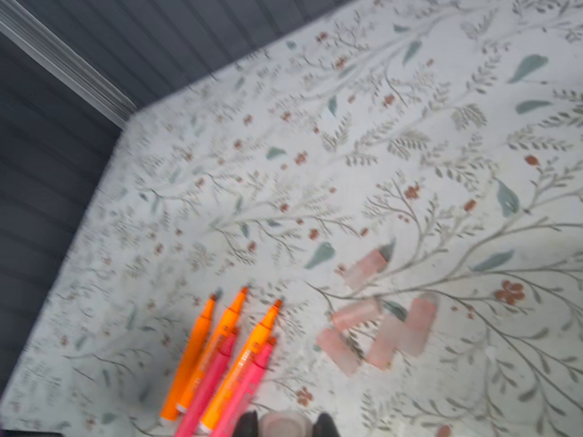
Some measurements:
Is the surface at (428, 344) more than 5 inches from where the picture was taken? Yes or no? Answer: yes
In this picture, how far from the camera is the surface at (90, 172)? Give it in inches. Answer: 29.3 inches
Compute the depth of the surface at (99, 38) in camera coordinates. Give it in inches. Answer: 26.3 inches
Between the surface at (99, 38) and the surface at (367, 79), what's the distance? Give it in inches. Answer: 21.9 inches
